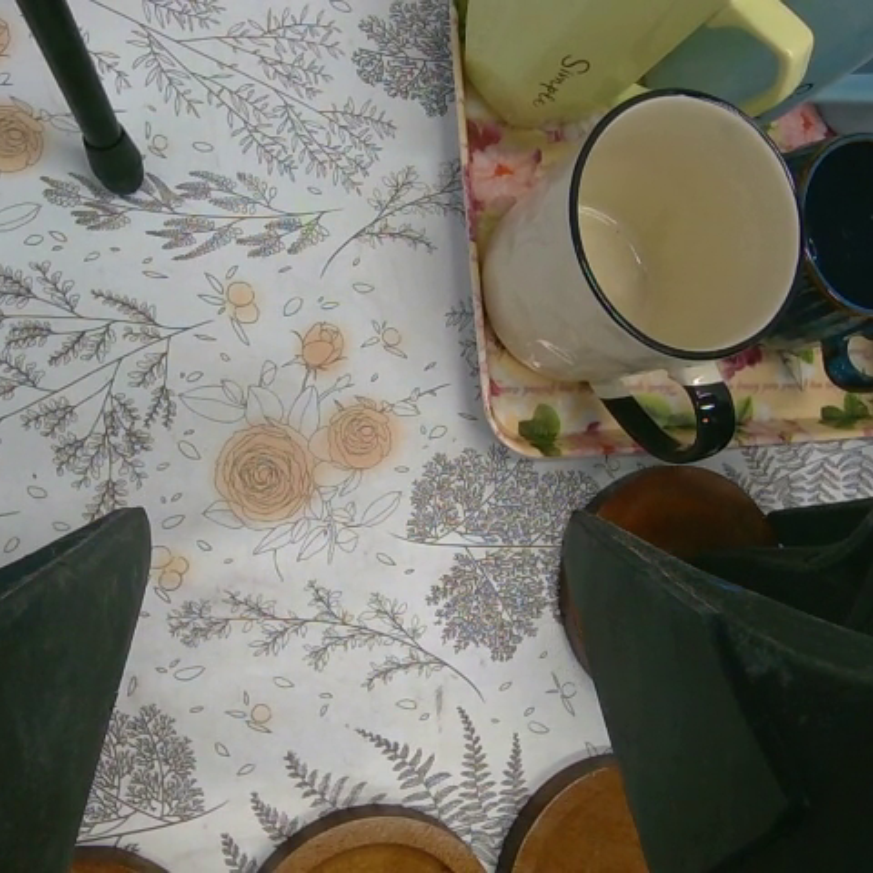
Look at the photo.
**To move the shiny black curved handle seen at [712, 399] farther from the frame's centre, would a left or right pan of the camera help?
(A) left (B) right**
A

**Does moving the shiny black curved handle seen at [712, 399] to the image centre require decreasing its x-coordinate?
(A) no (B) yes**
B

